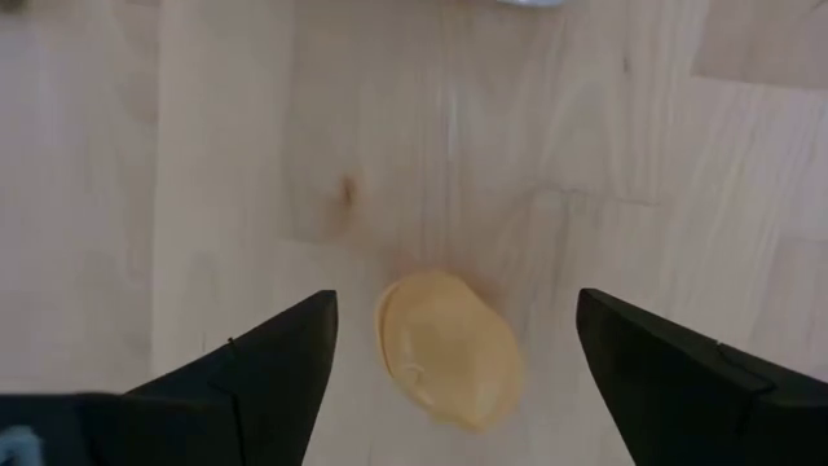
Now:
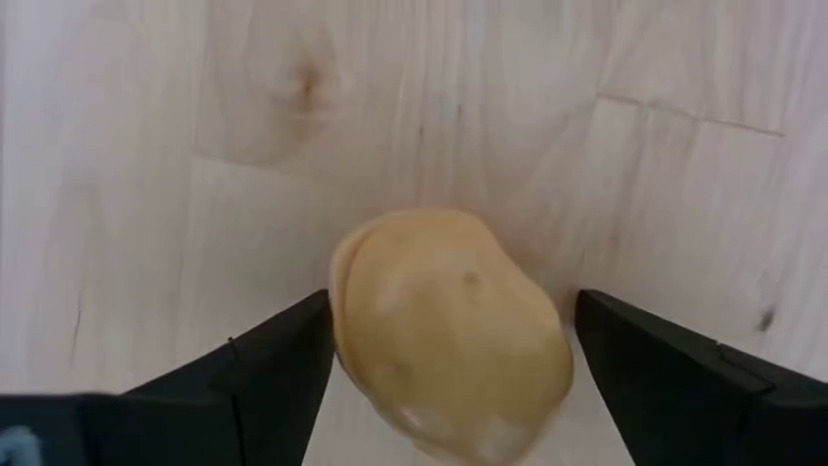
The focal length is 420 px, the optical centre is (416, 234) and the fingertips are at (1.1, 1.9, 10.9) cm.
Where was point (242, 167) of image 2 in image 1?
[308, 245]
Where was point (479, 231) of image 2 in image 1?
[462, 283]
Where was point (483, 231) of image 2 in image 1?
[464, 282]
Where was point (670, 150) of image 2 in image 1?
[586, 219]
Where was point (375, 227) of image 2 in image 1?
[398, 286]
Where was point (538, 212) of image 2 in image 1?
[502, 265]
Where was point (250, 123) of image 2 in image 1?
[312, 216]
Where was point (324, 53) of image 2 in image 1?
[356, 169]
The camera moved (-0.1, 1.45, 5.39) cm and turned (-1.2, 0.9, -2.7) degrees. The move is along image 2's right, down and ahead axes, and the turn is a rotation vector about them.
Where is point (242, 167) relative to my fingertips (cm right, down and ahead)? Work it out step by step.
In image 1: (308, 245)
Lens distortion: small
Without the rotation = (308, 245) rotated by (1.2, -0.9, 2.7) degrees = (301, 231)
Shift in y = 231 - 167 = 64 px
Pixels from centre = 231 - 234 = -3 px
Depth = (focal length * move down - pixels from centre * move ahead) / shift = (420 * 1.45 - (-3) * 5.39) / 64 = (609 - (-16.17)) / 64 = 625.17 / 64 = 9.8 cm
Right of the camera = (x - centre x) * depth / focal length = (242 - 416) * 9.8 / 420 = -4.1 cm
Down from the camera = (y - centre y) * depth / focal length = (167 - 234) * 9.8 / 420 = -1.6 cm
From the fingertips = (right, down, depth) - fingertips = (-4.1, -1.6, 9.8) - (1.1, 1.9, 10.9) = (-5.2, -3.5, -1.1) cm
Between the fingers? no
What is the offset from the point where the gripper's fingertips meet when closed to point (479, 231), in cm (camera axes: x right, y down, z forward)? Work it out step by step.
In image 1: (462, 283)
Lens distortion: small
Without the rotation = (462, 283) rotated by (1.2, -0.9, 2.7) degrees = (453, 276)
Shift in y = 276 - 231 = 45 px
Pixels from centre = 276 - 234 = 42 px
Depth = (focal length * move down - pixels from centre * move ahead) / shift = (420 * 1.45 - 42 * 5.39) / 45 = (609 - 226.38) / 45 = 382.62 / 45 = 8.5 cm
Right of the camera = (x - centre x) * depth / focal length = (479 - 416) * 8.5 / 420 = 1.3 cm
Down from the camera = (y - centre y) * depth / focal length = (231 - 234) * 8.5 / 420 = -0.1 cm
From the fingertips = (right, down, depth) - fingertips = (1.3, -0.1, 8.5) - (1.1, 1.9, 10.9) = (0.2, -2.0, -2.4) cm
Between the fingers? no
